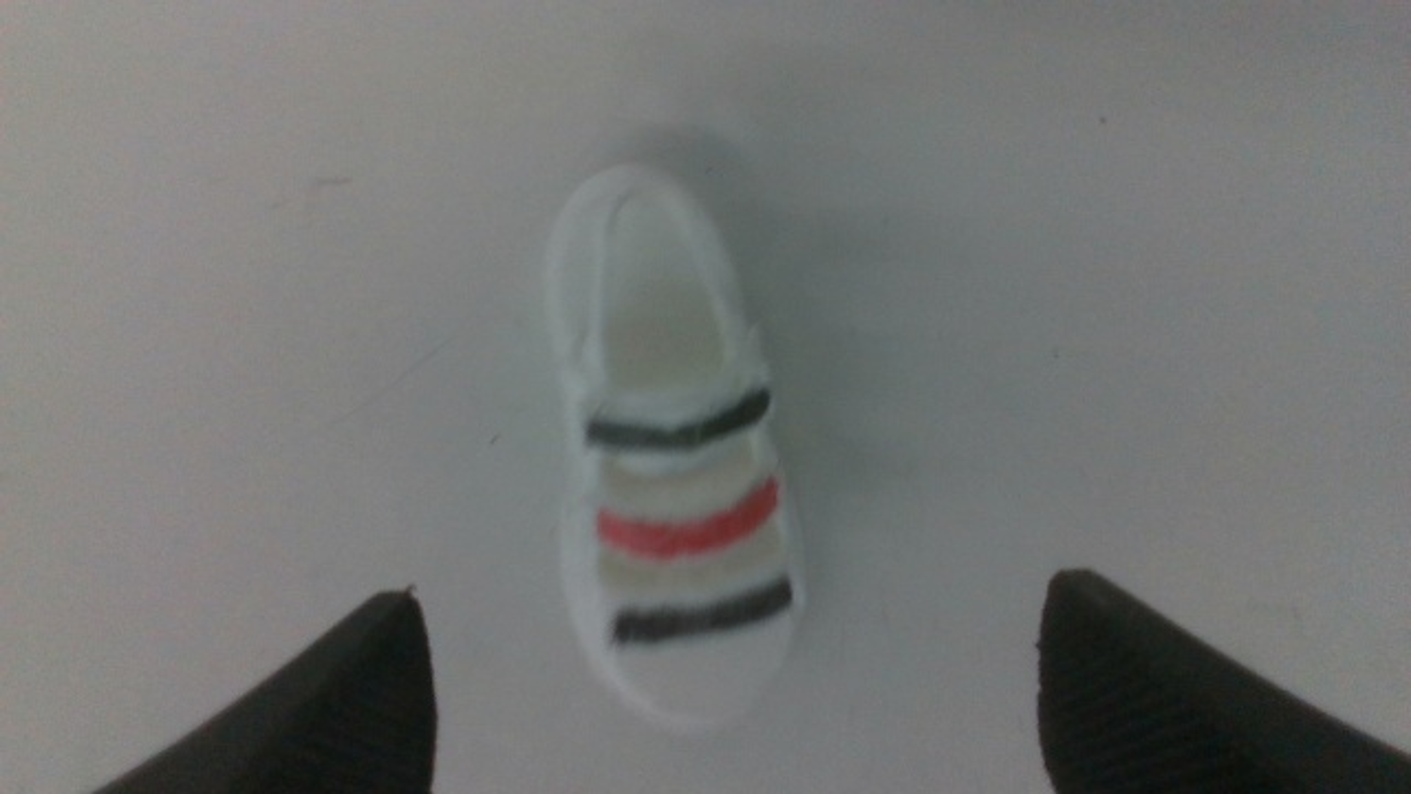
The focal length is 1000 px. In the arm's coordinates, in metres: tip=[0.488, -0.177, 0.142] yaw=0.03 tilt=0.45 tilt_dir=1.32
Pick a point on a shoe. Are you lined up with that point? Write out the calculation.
Shoe: pixel (671, 530)
Where the gripper would land: (669, 545)
Error right in the picture: about 0.001 m
Error up in the picture: about 0.004 m
Picture right, in the arm's axes = (cos(yaw), sin(yaw)) = (cos(0.03), sin(0.03)) = (1.000, 0.030)
Picture up, in the arm's axes = (-sin(yaw), cos(yaw)) = (-0.030, 1.000)
Move = error right * picture right + error up * picture up = 0.001 * (1.000, 0.030) + 0.004 * (-0.030, 1.000) = (0.001, 0.004) m
Goal = tip + move = (0.488, -0.177) + (0.001, 0.004) = (0.489, -0.173) m
Length of the move = sqrt(0.001^2 + 0.004^2) = 0.004 m
Lined up (within 0.02 m)? 0.004 < 0.02, so yes
